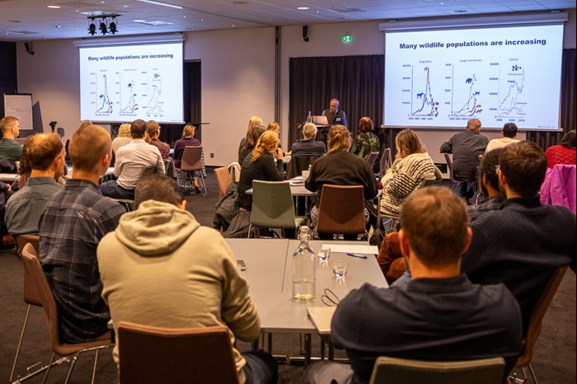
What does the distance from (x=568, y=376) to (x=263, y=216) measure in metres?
2.83

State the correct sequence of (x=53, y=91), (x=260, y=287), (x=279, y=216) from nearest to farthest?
(x=260, y=287) → (x=279, y=216) → (x=53, y=91)

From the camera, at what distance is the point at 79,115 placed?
55.7 feet

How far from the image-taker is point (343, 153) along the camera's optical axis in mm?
5680

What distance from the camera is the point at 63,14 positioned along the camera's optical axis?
12.1 metres

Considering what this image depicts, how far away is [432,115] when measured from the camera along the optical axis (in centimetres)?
1250

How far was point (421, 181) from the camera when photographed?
5836 millimetres

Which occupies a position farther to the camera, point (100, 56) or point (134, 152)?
point (100, 56)

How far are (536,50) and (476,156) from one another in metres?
3.40

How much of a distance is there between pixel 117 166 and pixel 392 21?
736 centimetres

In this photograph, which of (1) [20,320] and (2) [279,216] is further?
(2) [279,216]

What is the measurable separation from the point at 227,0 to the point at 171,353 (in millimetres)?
9069

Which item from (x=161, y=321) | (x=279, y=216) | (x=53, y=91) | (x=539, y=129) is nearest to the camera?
(x=161, y=321)

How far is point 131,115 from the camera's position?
1572 centimetres

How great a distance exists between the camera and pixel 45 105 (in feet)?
57.7

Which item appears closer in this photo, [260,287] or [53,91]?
[260,287]

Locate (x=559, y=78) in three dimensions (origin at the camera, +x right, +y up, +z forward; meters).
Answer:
(4.73, 1.98, 11.28)

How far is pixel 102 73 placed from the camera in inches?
637

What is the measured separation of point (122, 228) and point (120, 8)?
33.1ft

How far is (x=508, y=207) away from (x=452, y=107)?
10.1 metres

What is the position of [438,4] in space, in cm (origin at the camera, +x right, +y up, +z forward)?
(246, 307, 1055)

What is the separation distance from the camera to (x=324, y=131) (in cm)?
1130

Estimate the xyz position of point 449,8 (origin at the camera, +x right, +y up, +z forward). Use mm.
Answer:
(2755, 3135, 11039)
